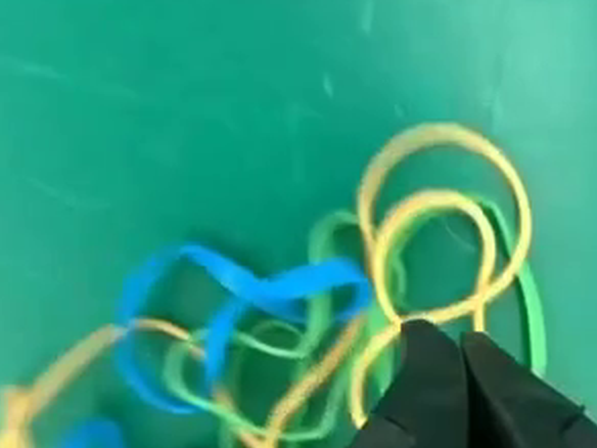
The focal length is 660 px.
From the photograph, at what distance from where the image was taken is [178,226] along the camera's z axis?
0.549ft

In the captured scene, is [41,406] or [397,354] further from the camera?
[41,406]

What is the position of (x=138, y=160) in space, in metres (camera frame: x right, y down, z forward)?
(-0.038, -0.015, 0.167)

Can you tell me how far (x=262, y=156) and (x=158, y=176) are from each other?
0.026m

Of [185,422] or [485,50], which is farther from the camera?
[185,422]

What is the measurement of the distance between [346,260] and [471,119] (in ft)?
0.146

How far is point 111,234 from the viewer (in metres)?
0.170

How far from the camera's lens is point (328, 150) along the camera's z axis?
0.160m

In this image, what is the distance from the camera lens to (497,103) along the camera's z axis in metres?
0.152

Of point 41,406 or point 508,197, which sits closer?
point 508,197

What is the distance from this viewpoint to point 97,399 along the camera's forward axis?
17.6 centimetres

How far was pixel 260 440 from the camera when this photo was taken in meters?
0.159

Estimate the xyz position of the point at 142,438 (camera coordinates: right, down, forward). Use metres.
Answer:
(-0.039, 0.055, 0.175)

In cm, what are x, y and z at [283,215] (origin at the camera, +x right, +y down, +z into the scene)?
(-0.3, -0.2, 16.3)

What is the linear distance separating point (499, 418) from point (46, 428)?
0.460 feet

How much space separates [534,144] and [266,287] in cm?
7.1

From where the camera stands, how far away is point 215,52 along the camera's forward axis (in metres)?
0.161

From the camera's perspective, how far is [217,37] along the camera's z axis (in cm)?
16.1

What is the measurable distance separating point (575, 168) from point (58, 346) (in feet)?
0.443

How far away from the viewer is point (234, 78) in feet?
0.529

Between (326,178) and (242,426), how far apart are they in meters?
0.062
